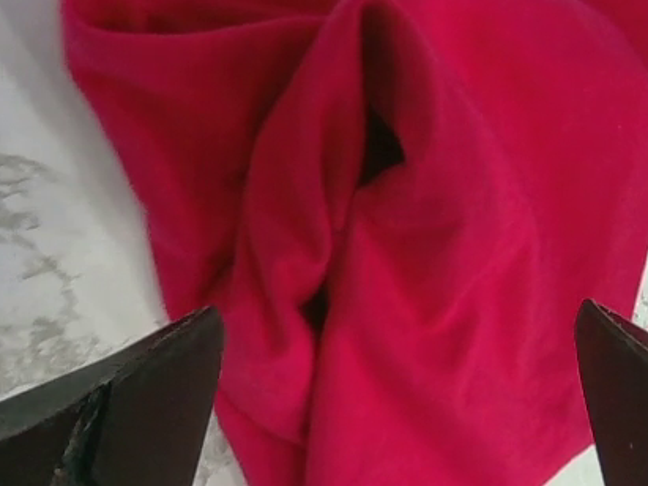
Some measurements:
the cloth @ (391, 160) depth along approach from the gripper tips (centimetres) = 4
